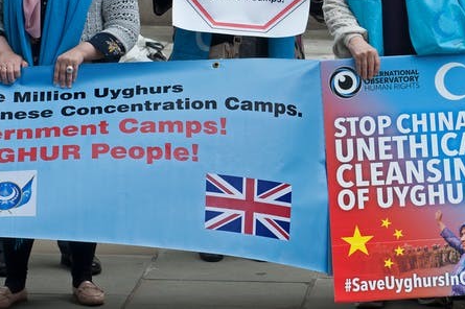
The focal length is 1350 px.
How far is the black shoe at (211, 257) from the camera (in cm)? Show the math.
Edge pixels: (198, 255), (223, 257)
Actual size parallel to the image plane: about 11.5 cm
Apparent size = sqrt((223 - 198)^2 + (257 - 255)^2) = 25 px
Depth = focal length * actual size / apparent size = 1350 * 11.5 / 25 = 621.0 cm
